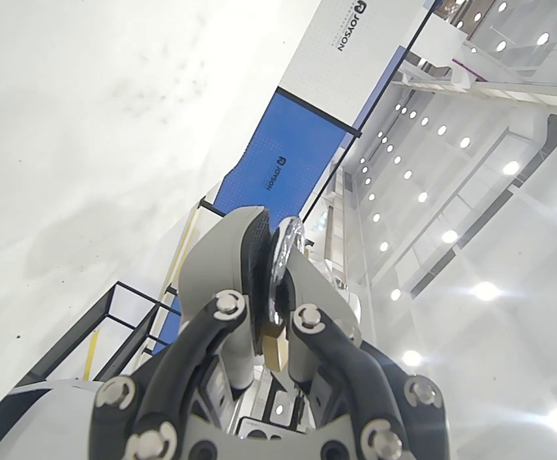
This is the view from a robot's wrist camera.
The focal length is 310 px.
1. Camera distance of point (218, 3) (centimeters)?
About 20.3 cm.
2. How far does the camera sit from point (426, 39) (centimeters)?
Roughly 621.2 cm.
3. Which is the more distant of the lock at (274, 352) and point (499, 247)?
My answer is point (499, 247).
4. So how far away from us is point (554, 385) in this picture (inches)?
159.1 in or so.
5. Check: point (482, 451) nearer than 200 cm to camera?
no
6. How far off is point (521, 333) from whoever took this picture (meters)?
It's 4.625 m away.
